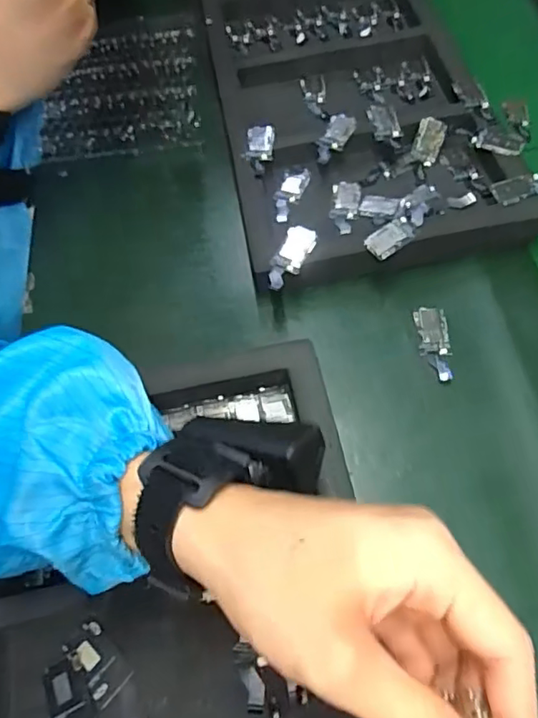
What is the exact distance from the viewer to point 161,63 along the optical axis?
0.589 meters

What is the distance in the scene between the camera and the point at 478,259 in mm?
426

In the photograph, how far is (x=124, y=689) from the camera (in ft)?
0.989

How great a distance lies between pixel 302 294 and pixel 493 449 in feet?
0.554

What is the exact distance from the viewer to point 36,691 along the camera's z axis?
0.993 feet

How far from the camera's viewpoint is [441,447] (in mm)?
366

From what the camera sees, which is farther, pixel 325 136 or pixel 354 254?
pixel 325 136

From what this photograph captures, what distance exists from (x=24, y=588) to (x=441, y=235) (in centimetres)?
35.0

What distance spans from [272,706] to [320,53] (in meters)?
0.533

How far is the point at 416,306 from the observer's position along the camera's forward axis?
1.364 ft

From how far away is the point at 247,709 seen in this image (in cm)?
29.3

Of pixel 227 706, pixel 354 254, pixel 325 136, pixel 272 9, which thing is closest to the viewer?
pixel 227 706

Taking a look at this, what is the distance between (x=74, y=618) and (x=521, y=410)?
0.299m

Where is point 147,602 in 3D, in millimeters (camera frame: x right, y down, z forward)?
(-68, 135, 320)

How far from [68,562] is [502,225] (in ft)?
1.171

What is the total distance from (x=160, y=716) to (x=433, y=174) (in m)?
0.424

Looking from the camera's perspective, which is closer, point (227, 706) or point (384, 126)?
point (227, 706)

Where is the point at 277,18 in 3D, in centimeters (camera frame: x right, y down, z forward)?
(1.0, -36.2, 59.9)

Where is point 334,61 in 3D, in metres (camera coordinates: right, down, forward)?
(0.063, -0.284, 0.538)

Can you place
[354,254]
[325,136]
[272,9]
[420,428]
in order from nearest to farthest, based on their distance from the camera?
[420,428], [354,254], [325,136], [272,9]

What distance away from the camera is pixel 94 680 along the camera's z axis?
303mm

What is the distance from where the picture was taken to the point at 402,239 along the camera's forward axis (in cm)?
41.2
